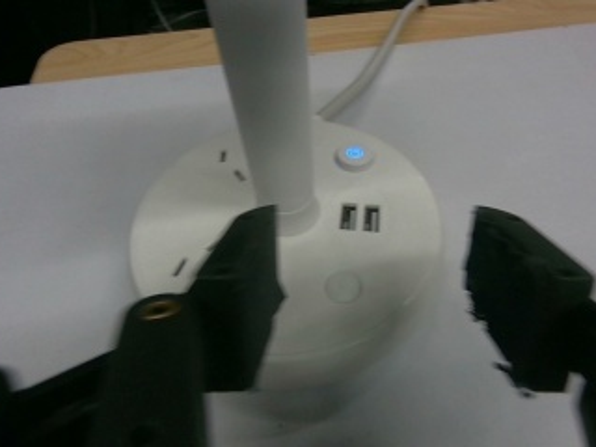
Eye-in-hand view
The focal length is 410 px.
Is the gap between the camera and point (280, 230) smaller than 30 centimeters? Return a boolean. True
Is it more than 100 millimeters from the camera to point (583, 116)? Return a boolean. True
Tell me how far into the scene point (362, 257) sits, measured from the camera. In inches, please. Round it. About 5 inches
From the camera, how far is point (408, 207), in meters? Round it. About 0.15 meters
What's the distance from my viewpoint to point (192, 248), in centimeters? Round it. About 15 centimeters
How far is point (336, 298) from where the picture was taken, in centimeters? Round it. About 13 centimeters
